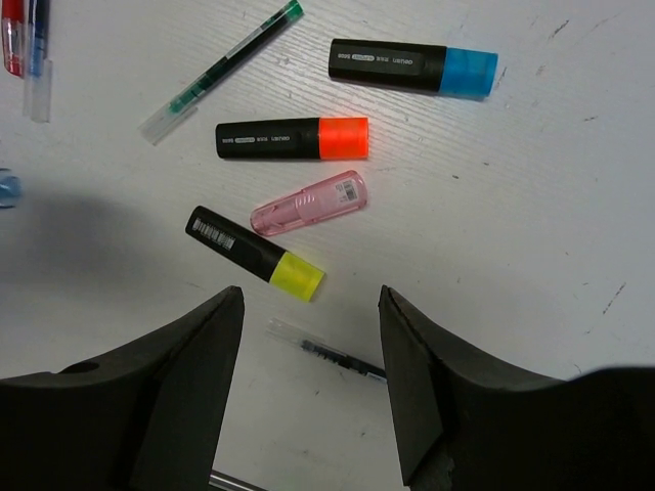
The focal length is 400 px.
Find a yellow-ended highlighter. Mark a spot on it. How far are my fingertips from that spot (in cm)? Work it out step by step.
Where the fingertips would meet: at (310, 296), depth ~ 14.9 cm
Yellow-ended highlighter: at (280, 268), depth ~ 28.7 cm
Forward = object depth - fingertip depth = 28.7 - 14.9 = 13.8 cm
Right of the fingertips ~ -2.7 cm
Down from the fingertips ~ -0.4 cm
Total distance = sqrt(forward**2 + right**2 + down**2) = sqrt(13.8**2 + (-2.7)**2 + (-0.4)**2) = 14.1 cm
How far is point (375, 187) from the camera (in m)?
0.283
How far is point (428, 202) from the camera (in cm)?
28.2
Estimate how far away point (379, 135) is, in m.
0.276
